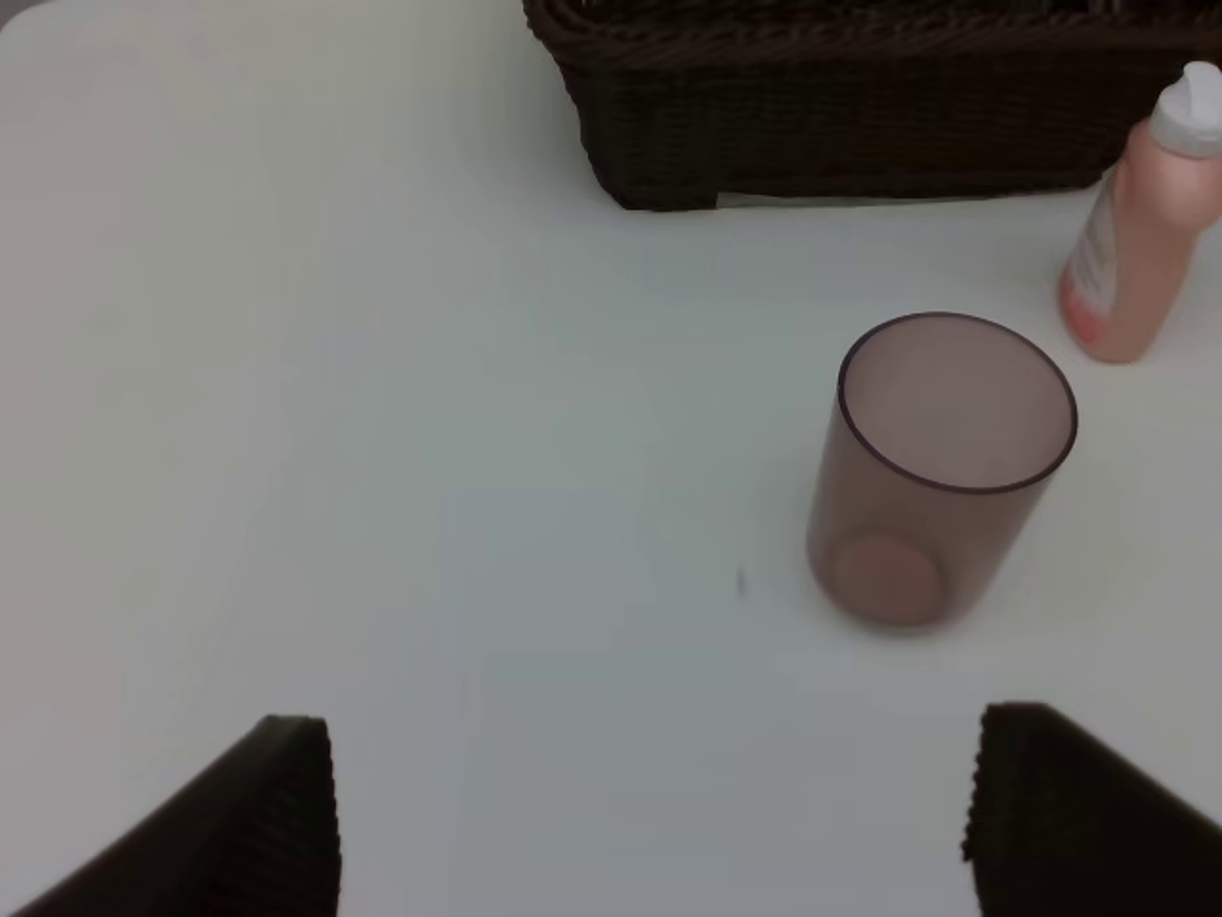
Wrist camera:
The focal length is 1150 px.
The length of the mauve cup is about 10.3 centimeters.
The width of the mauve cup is 6.3 centimeters.
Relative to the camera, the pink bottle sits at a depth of 42.0 centimeters.
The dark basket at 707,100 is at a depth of 46.9 centimeters.
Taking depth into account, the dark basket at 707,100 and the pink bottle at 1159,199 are 17.4 centimeters apart.
